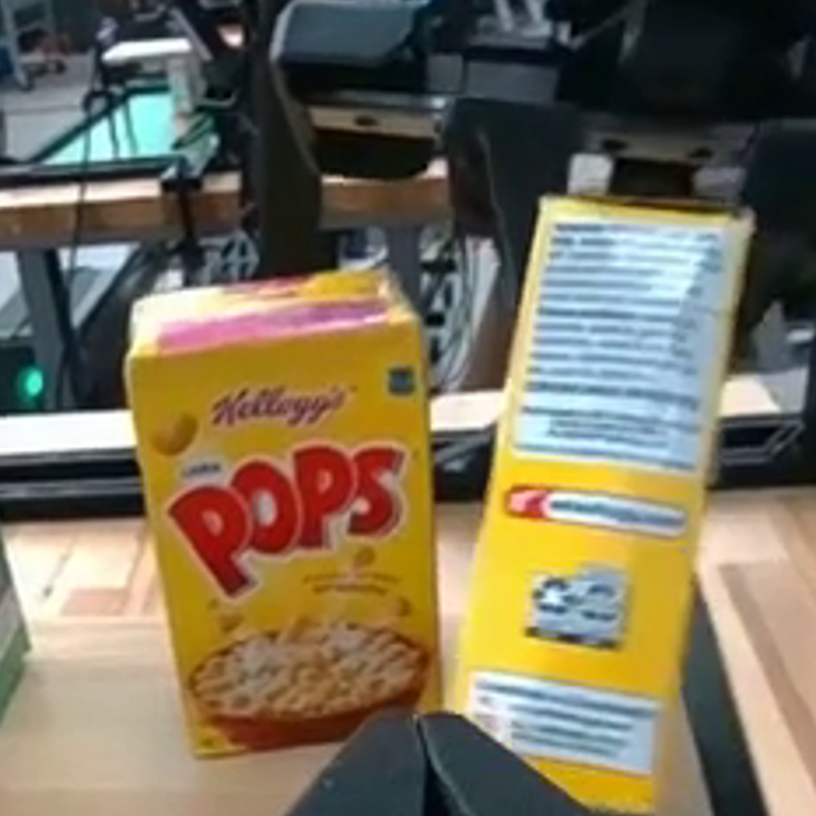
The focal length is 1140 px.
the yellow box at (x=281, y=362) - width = 67 mm
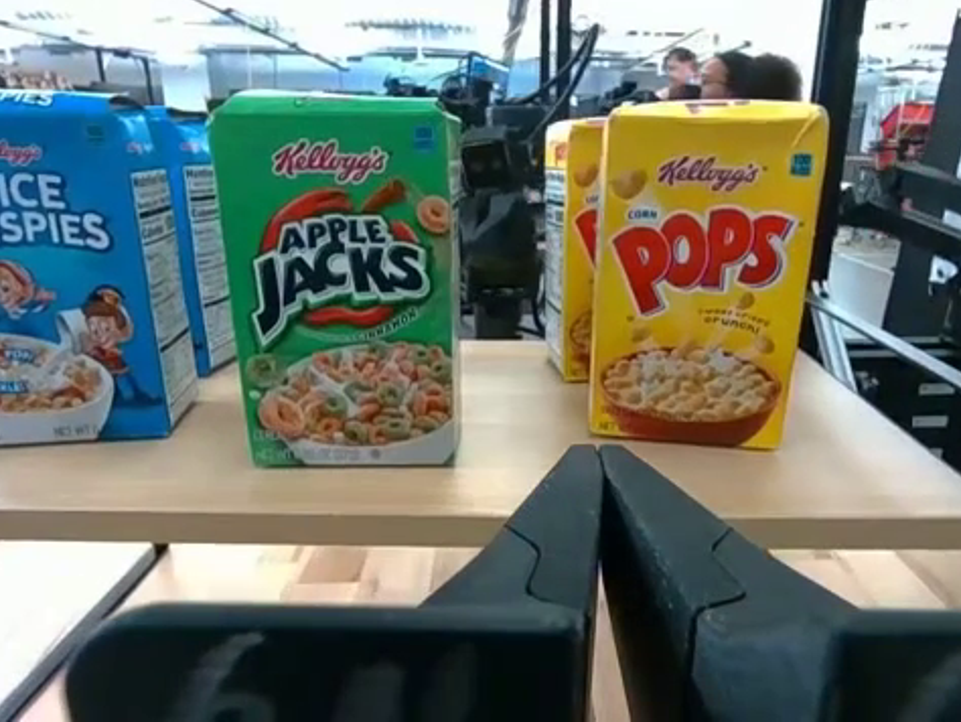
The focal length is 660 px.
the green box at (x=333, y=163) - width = 74 mm
